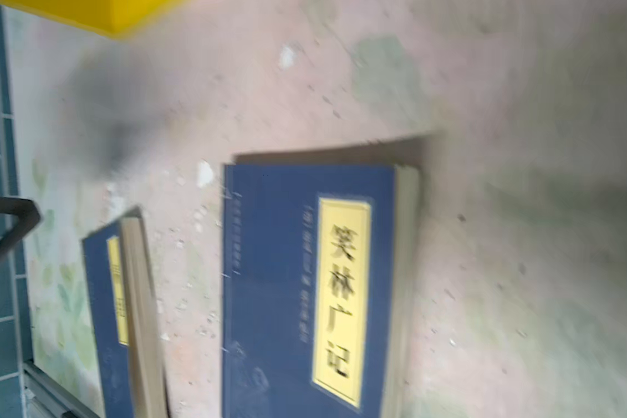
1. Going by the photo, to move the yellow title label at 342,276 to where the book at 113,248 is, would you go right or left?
Left.
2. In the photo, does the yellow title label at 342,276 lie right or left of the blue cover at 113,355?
Right.
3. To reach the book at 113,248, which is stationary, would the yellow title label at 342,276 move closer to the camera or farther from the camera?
Farther.
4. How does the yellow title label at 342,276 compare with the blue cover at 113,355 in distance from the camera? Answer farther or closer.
Closer.
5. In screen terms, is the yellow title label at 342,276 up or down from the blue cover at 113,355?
Up.
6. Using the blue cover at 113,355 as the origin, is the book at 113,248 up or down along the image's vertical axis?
Up.
